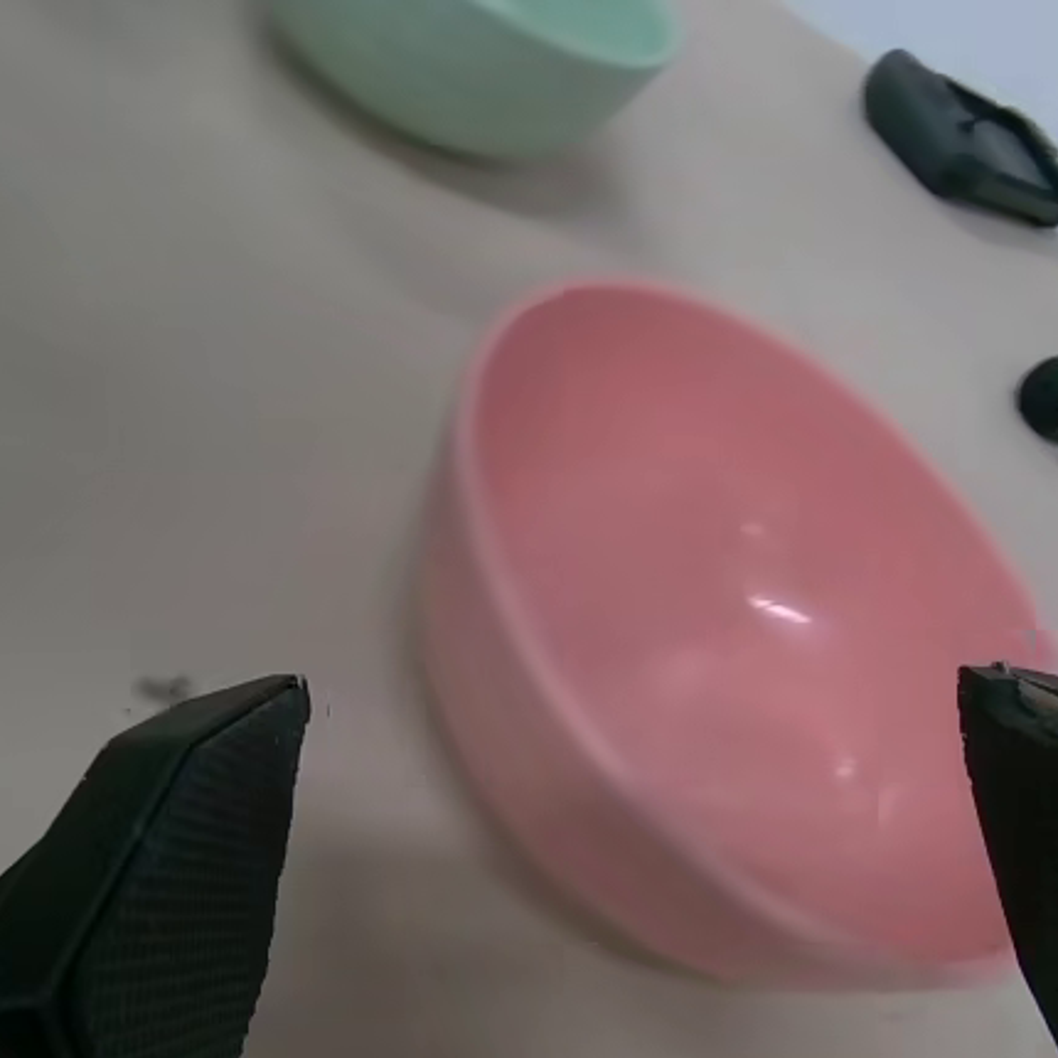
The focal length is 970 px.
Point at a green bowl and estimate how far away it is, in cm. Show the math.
Position in the image: (549, 72)
Opposite edges: (328, 79), (650, 79)
Size in pixels = 650 - 328 = 322 px
Actual size ≈ 8.7 cm
Distance from the camera = focal length * actual size / size in pixels = 970 * 8.7 / 322 = 26.2 cm
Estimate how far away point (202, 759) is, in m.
0.07
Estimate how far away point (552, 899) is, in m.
0.17
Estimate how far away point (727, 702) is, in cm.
21.7
